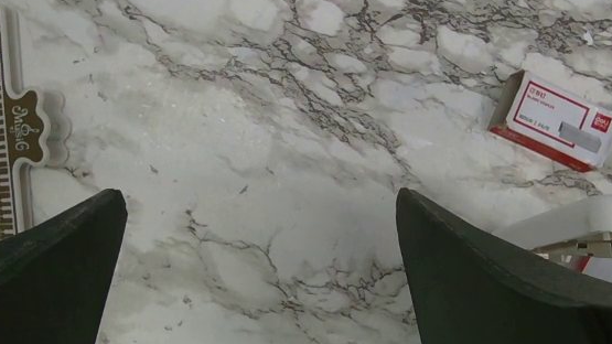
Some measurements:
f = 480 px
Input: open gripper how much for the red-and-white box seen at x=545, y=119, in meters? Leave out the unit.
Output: 0.040
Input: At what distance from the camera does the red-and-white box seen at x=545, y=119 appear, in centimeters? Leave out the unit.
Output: 28.7
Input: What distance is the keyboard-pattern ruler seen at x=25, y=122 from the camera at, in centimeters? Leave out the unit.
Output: 26.7
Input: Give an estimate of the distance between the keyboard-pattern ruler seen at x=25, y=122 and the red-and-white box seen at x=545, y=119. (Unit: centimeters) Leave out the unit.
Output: 30.4
